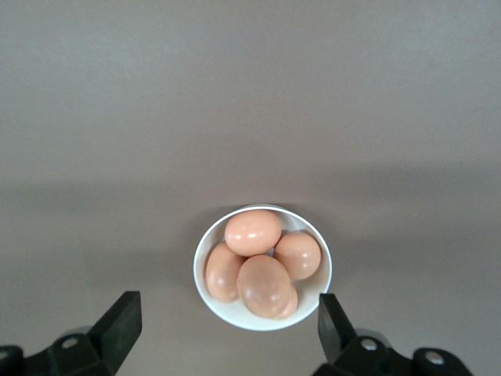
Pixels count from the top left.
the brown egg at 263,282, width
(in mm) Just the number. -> 42
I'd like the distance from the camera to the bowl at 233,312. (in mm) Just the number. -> 274
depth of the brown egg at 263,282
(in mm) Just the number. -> 235
